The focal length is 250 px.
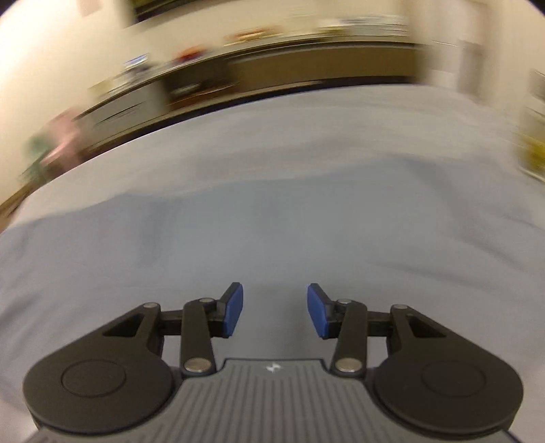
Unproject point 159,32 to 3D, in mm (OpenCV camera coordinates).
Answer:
(-787, -1377, 1189)

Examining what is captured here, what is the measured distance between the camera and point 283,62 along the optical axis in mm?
1213

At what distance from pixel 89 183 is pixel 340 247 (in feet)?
1.699

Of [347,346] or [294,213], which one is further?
[294,213]

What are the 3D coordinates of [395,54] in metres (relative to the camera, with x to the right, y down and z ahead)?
(0.749, -1.111, 1.151)

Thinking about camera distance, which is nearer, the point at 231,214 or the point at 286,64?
the point at 231,214

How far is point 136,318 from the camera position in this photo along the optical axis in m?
0.079

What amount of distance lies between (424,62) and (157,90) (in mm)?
1731

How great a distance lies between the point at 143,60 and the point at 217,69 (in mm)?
587

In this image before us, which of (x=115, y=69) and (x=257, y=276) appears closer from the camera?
(x=257, y=276)

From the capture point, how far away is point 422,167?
28.4cm

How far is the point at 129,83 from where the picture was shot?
1.261m

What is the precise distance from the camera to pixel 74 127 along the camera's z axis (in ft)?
5.211

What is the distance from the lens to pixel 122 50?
4.010ft

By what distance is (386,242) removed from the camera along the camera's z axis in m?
0.229

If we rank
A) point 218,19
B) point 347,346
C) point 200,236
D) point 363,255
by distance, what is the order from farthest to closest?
point 218,19 → point 200,236 → point 363,255 → point 347,346

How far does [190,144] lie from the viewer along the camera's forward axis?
0.415 metres

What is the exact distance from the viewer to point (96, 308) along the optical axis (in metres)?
0.236

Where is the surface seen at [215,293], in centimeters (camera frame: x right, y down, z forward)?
(-4.9, 4.9, 20.5)

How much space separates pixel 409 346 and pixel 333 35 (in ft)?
5.707

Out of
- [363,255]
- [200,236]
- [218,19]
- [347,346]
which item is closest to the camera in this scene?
[347,346]

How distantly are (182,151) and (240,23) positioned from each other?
150.7 cm

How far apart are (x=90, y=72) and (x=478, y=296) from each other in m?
2.351
